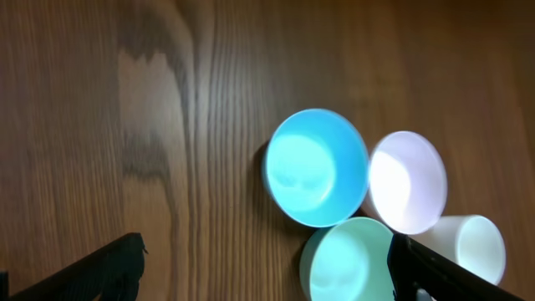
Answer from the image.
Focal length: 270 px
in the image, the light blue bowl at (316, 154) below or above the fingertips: above
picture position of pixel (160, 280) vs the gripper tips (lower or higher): lower
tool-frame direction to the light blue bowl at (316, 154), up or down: down
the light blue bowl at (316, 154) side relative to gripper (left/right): right
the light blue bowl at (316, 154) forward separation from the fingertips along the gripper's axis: 21.8 cm
